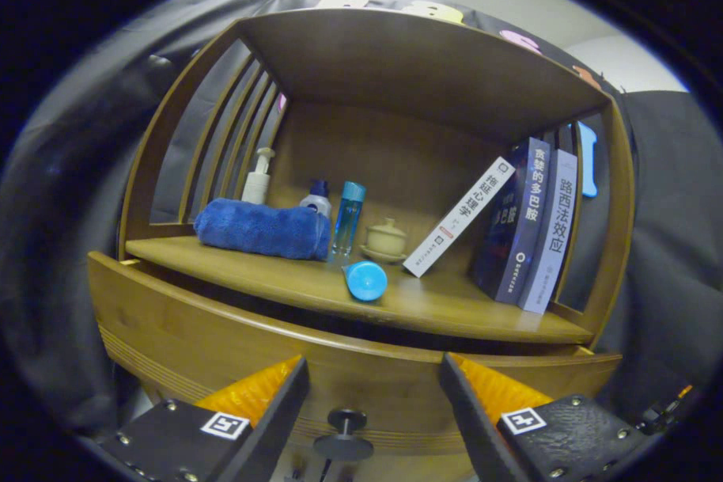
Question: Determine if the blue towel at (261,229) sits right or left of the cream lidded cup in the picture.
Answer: Left

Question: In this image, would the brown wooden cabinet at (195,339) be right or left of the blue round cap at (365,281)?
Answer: Left

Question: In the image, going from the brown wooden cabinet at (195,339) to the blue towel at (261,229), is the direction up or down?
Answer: Up

